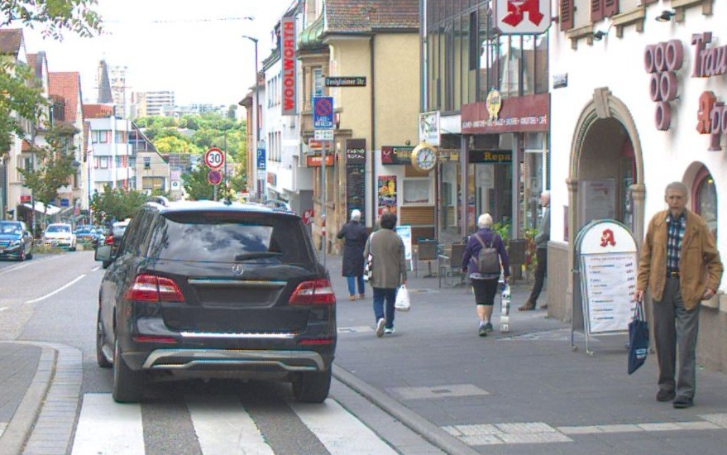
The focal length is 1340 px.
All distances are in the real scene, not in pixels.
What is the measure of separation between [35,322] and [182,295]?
1101cm

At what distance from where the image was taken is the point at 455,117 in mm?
39198

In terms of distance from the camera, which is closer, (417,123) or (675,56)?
(675,56)

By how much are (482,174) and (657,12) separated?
76.0ft

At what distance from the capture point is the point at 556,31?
19.5 meters

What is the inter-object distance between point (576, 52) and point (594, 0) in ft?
2.33

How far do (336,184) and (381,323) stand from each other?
29820 millimetres

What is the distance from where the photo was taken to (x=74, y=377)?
527 inches

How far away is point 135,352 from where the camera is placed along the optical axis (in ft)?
35.0

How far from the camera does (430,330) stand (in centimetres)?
1848

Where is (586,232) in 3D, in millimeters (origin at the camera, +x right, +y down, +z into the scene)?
(2523, 50, 15460)

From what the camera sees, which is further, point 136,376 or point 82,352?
point 82,352

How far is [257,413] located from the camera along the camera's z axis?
1120 cm

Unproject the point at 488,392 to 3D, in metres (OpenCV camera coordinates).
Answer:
(1.14, 1.45, 12.47)

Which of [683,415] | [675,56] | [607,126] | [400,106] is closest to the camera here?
[683,415]

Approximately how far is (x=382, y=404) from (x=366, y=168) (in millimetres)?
33913

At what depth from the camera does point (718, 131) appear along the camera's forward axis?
13220 mm

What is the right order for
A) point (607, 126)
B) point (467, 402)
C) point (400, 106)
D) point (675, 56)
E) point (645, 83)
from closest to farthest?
point (467, 402) → point (675, 56) → point (645, 83) → point (607, 126) → point (400, 106)

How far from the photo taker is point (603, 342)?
1626cm

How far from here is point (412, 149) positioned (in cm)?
4394

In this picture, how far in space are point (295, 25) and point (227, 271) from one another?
47488 mm

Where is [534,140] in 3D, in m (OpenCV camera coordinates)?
(3.65, -1.78, 29.06)

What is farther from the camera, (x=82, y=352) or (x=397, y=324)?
(x=397, y=324)
